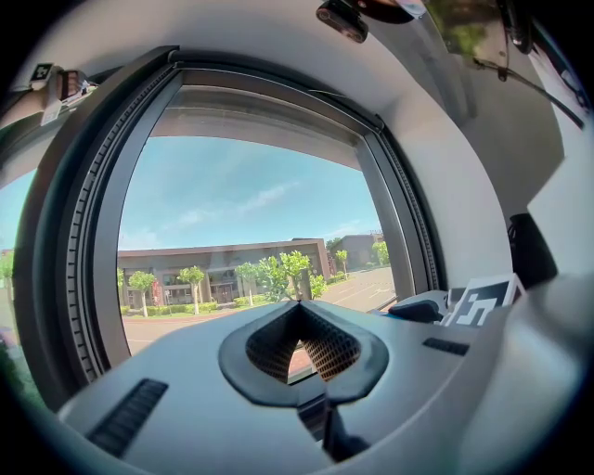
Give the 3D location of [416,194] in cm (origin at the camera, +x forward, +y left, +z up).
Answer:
(42.1, -45.0, 15.8)

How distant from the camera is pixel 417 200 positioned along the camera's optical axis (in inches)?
16.41

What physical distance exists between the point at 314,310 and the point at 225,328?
0.055m

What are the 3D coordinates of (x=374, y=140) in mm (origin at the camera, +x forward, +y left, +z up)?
(468, -321, 396)

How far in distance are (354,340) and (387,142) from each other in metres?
0.684

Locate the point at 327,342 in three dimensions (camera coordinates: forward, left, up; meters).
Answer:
(0.073, -0.019, -0.066)

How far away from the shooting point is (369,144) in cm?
48.8

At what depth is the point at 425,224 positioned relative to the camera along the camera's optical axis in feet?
1.352

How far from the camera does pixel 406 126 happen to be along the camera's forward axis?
0.388 m

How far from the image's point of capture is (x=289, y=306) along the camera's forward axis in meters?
0.093

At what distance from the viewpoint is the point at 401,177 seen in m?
0.434

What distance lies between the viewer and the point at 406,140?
16.01 inches

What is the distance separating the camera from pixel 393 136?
44.2 cm

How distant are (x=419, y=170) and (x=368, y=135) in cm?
25.2

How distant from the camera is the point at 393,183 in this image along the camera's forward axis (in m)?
0.452
